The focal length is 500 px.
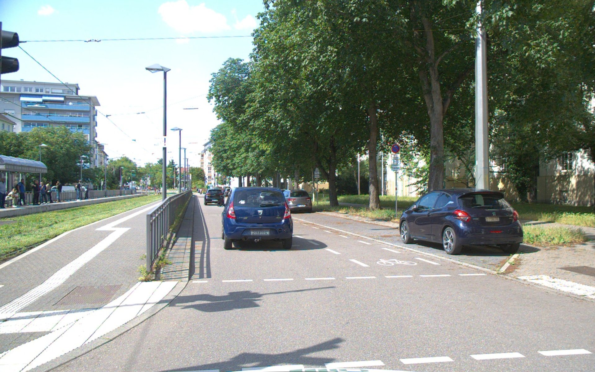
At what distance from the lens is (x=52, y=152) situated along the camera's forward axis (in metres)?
79.8

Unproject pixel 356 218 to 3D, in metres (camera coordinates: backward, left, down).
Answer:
(-24.20, -2.63, 1.62)

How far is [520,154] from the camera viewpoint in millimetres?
38079

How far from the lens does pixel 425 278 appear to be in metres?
8.32

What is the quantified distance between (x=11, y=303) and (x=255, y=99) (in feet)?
82.8

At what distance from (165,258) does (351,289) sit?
11.8 ft

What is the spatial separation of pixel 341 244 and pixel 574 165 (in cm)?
3145

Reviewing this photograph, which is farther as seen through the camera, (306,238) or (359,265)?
(306,238)

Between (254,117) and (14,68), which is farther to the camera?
(254,117)

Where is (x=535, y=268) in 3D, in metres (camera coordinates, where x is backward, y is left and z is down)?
(-9.36, -4.36, 1.53)

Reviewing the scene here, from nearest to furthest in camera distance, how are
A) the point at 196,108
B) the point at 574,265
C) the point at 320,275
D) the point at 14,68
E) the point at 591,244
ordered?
the point at 14,68, the point at 320,275, the point at 574,265, the point at 591,244, the point at 196,108

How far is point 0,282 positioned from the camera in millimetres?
7726

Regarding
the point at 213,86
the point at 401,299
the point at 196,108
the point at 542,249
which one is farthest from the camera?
the point at 196,108

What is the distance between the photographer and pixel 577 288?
300 inches

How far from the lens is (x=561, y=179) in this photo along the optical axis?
3911 cm

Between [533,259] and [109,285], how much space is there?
8184 millimetres

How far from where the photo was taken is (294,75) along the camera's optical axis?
66.4ft

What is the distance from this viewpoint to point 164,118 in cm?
1433

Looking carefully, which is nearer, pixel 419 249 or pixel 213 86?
pixel 419 249

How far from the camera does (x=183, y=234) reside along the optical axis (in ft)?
48.7

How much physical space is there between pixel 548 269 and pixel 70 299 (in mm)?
8031

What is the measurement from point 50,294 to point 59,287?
594mm

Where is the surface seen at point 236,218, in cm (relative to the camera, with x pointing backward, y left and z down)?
(-1159, 153, 79)
